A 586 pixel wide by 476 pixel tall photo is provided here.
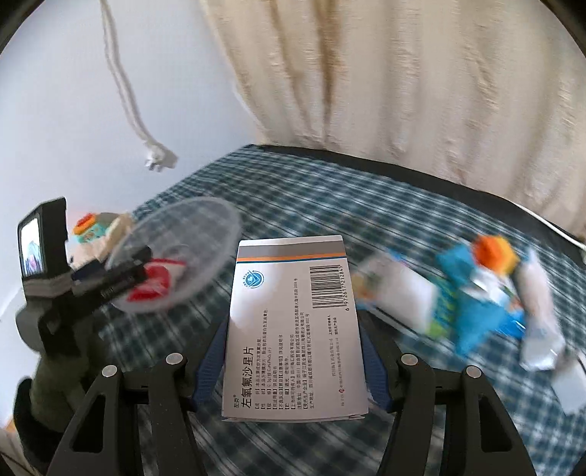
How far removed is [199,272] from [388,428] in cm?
27.2

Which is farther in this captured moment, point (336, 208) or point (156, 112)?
point (156, 112)

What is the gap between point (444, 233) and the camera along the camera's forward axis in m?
0.27

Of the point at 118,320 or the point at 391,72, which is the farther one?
the point at 391,72

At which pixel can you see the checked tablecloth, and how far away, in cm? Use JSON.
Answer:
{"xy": [329, 199], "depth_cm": 37.0}

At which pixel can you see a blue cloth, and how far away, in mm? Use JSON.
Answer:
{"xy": [478, 310], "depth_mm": 143}

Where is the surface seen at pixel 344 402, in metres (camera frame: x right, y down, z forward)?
(0.022, 0.067, 0.077)

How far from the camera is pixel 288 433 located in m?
0.13

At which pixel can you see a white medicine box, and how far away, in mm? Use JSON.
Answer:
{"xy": [290, 306], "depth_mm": 112}

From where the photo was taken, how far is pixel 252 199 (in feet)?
1.33

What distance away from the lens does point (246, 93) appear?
1.639 ft

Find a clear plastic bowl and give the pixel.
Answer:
[191, 233]

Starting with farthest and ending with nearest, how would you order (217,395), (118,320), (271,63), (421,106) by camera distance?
(271,63)
(421,106)
(118,320)
(217,395)

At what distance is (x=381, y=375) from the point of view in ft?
0.22

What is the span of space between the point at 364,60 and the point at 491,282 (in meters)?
0.40

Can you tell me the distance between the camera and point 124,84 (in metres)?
0.34

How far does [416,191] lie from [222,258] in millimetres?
327

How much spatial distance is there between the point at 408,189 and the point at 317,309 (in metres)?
0.34

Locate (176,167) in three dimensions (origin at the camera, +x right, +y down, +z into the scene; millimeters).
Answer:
(-298, -185, 534)

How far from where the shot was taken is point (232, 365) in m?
0.09

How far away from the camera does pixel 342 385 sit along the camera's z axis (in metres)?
0.08
